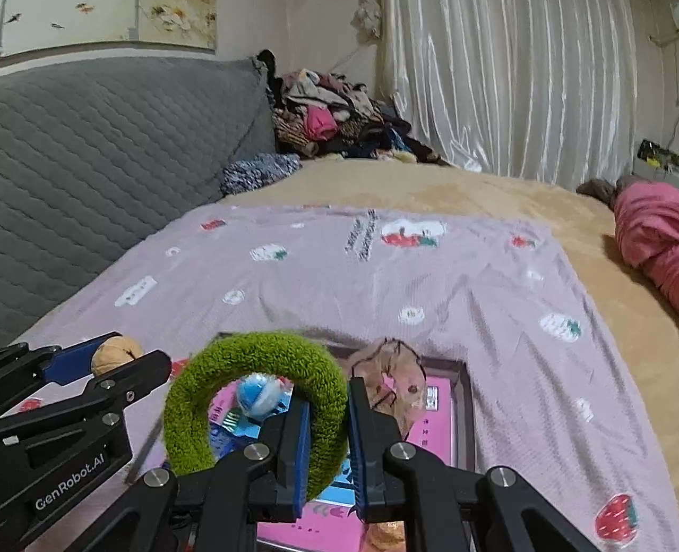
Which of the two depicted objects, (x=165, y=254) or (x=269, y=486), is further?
(x=165, y=254)

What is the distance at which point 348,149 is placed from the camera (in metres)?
1.684

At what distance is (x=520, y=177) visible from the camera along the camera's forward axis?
2.184 m

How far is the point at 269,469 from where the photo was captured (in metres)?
0.069

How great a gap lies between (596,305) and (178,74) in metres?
1.394

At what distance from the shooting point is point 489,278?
1.713ft

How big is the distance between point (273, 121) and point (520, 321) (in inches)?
62.46

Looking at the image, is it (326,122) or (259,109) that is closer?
(259,109)

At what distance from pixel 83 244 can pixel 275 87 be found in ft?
5.066

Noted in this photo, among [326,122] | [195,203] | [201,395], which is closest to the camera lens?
[201,395]

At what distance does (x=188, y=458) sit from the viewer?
0.351 ft

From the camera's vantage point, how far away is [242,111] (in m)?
1.295

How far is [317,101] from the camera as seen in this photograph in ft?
5.417

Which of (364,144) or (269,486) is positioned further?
(364,144)

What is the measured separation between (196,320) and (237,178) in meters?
0.835

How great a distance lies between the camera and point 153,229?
84.7 centimetres

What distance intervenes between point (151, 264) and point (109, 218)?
25.4 cm

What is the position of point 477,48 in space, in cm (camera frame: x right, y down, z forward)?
(99.8, -167.0, 178.6)

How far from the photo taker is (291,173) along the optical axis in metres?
1.320

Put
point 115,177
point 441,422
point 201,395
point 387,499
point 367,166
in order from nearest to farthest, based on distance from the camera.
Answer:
point 387,499 < point 201,395 < point 441,422 < point 115,177 < point 367,166

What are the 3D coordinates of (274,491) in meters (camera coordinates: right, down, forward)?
(-0.015, 0.049, 0.062)

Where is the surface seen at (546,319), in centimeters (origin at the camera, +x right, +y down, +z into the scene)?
(31.6, 6.0, 42.4)

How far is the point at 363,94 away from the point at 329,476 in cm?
217.1
